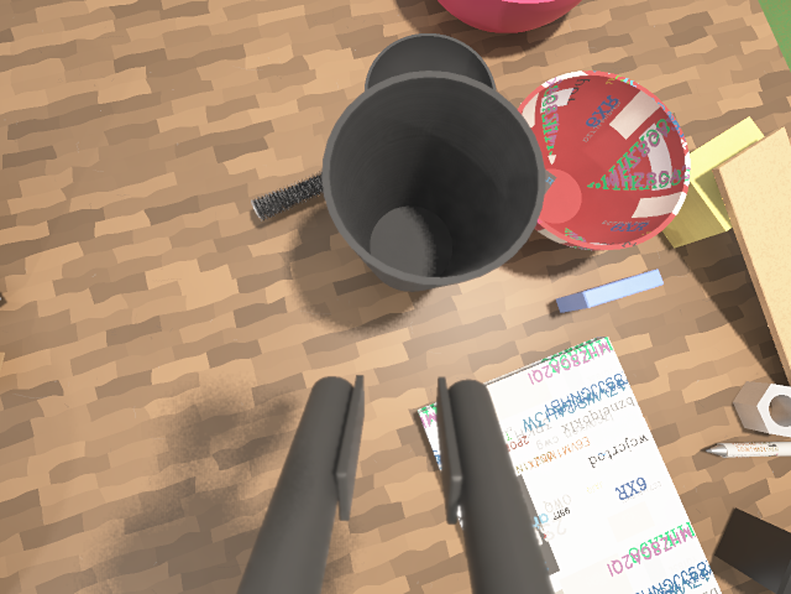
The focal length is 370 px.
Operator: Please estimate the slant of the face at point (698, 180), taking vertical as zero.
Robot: 89 degrees
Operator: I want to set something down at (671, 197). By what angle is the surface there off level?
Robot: 76 degrees
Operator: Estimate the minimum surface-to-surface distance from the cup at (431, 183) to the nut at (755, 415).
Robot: 8 in
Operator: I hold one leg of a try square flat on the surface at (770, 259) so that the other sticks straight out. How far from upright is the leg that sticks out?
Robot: 16 degrees
